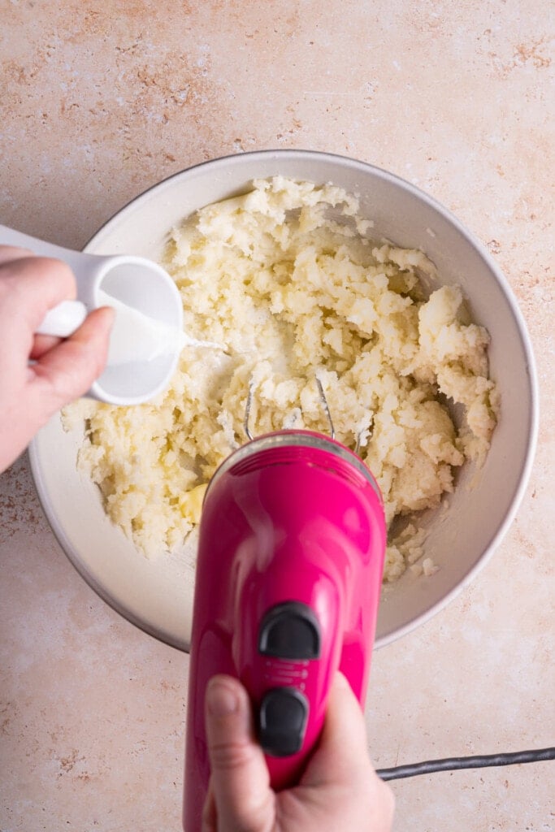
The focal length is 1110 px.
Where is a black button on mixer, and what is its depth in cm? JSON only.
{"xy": [283, 721], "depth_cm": 43.4}
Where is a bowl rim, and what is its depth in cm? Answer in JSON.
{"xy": [519, 327], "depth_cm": 54.9}
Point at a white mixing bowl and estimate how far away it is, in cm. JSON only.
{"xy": [450, 529], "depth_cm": 59.5}
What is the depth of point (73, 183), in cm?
62.8
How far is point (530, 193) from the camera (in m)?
0.633
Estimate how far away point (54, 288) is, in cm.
46.2
